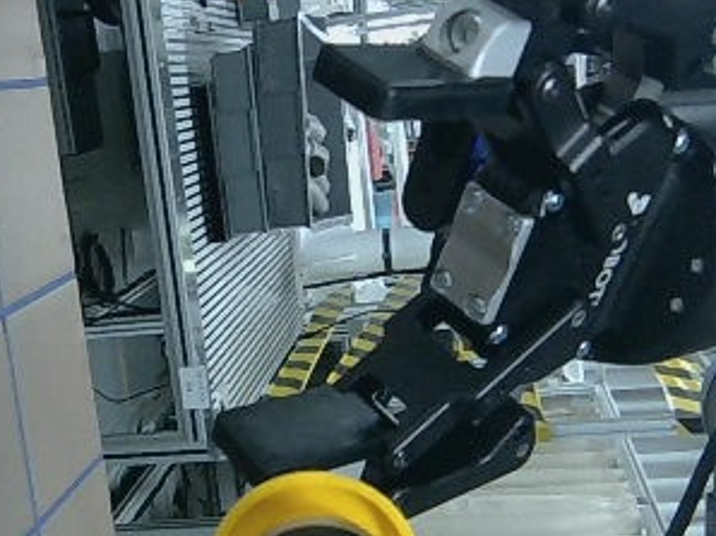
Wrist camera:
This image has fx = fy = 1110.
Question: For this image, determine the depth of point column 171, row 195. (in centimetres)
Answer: Approximately 191.7 cm.

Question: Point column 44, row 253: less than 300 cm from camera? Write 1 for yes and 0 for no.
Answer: 1

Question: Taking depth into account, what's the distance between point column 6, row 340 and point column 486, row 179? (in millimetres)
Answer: Approximately 981 mm.

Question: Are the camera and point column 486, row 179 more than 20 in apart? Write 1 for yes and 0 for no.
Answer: 0

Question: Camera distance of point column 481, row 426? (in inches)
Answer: Approximately 11.2 in.

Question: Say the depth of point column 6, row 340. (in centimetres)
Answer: Approximately 116.8 cm.

